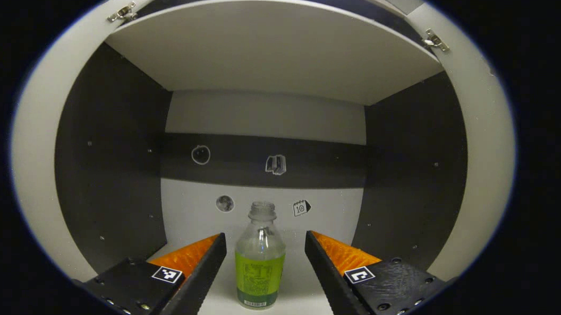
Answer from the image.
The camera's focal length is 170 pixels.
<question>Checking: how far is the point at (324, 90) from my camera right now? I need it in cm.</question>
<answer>33.1</answer>
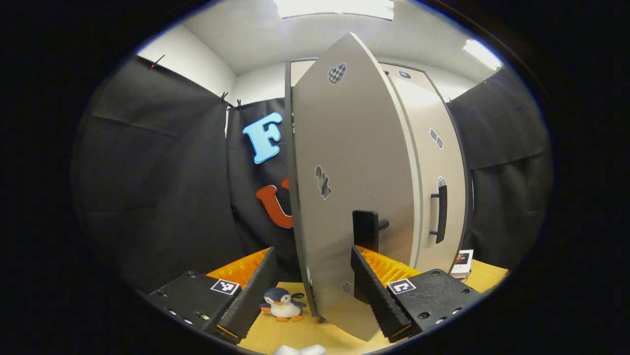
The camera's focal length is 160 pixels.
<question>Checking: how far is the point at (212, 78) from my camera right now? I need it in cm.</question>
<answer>86.5</answer>
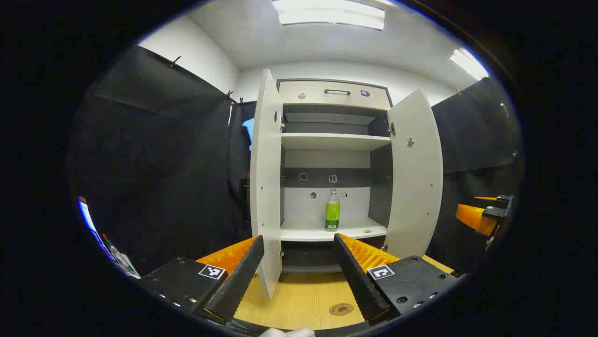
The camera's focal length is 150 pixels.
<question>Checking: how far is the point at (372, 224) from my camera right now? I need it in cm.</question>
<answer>65.9</answer>
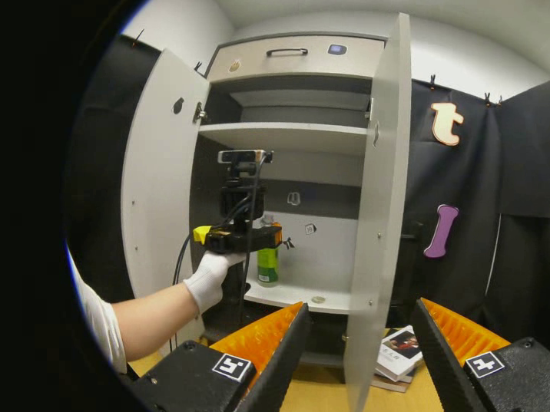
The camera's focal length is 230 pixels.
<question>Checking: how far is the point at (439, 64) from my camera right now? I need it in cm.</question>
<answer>80.0</answer>
